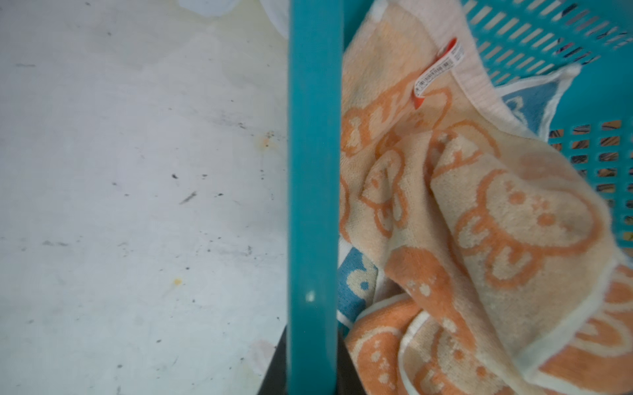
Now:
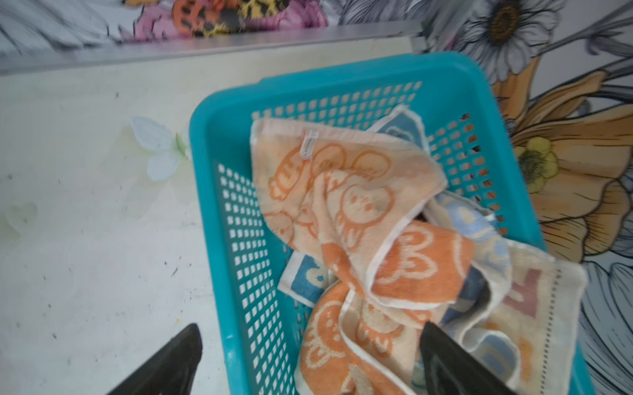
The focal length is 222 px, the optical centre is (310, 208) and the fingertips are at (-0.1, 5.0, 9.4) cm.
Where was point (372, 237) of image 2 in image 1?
[563, 278]
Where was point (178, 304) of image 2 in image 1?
[184, 255]
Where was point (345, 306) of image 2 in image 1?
[407, 339]
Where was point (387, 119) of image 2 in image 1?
[535, 82]
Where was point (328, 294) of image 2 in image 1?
[382, 315]
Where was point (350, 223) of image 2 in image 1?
[505, 238]
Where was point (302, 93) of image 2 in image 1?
out of view
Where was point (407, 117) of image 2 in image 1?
[554, 90]
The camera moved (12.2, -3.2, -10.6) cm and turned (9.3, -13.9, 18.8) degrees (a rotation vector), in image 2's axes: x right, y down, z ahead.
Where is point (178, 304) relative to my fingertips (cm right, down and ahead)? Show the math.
Match in image 1: (184, 255)
Lens distortion: small
Without the rotation = (184, 255) rotated by (-9.3, 13.9, -18.8) degrees = (268, 317)
Shift in x = 268 - 178 = 90 px
Pixels from centre = 268 - 310 = -42 px
Depth = (focal length * move right - pixels from centre * move ahead) / shift = (222 * 12.2 - (-42) * (-10.6)) / 90 = (2708.4 - 445.2) / 90 = 2263.2 / 90 = 25.1 cm
Right of the camera ~ -15.0 cm
Down from the camera ~ 10.1 cm
Offset = (right, down, depth) - fingertips = (-15.0, 10.1, 25.1) - (-0.1, 5.0, 9.4) = (-14.9, 5.1, 15.7) cm
Would closing now pinch that exact spot? no
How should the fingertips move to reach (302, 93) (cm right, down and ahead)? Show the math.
Match in image 1: out of view, so can't triangulate
Depth by eye ~ 19.1 cm
Right of the camera ~ -0.7 cm
Down from the camera ~ -9.3 cm
Offset = (right, down, depth) - fingertips = (-0.7, -9.3, 19.1) - (-0.1, 5.0, 9.4) = (-0.6, -14.3, 9.7) cm
Would closing now pinch that exact spot? no
